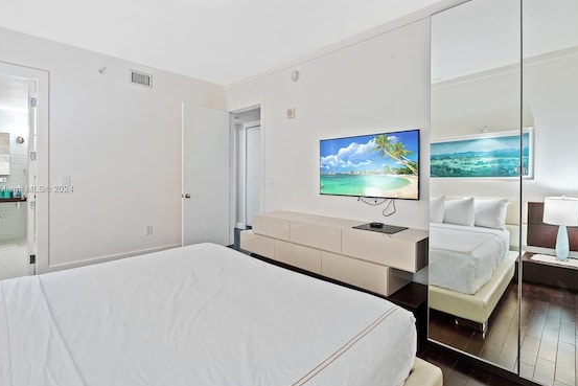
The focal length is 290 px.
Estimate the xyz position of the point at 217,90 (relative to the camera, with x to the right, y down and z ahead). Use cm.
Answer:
(-112, -160, 449)

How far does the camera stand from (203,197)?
4081 millimetres

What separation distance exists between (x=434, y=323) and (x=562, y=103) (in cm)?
163

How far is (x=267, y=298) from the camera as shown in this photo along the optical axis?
1.39 m

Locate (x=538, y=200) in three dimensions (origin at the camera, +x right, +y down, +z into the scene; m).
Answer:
(1.45, 0.04, 1.78)

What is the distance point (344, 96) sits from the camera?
3158mm

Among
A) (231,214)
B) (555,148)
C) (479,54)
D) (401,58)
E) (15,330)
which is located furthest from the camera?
(231,214)

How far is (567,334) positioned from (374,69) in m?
2.43

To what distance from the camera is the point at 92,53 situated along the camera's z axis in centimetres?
320

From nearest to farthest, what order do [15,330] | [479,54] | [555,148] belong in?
[15,330]
[555,148]
[479,54]

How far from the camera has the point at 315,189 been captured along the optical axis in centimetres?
348

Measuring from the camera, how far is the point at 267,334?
3.57 feet

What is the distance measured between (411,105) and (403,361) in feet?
7.15

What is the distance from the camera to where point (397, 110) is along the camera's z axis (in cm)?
278

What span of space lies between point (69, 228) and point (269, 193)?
7.78ft

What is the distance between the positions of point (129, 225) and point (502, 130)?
3832mm

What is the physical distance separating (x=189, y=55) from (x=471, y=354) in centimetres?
384

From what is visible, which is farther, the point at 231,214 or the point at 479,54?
the point at 231,214

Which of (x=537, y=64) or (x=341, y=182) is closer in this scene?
(x=537, y=64)

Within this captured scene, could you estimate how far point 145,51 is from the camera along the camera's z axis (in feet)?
10.6

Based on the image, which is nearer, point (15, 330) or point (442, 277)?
point (15, 330)

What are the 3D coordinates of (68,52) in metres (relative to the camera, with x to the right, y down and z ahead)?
(-2.41, -1.53, 3.04)

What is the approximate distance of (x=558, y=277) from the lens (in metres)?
1.77
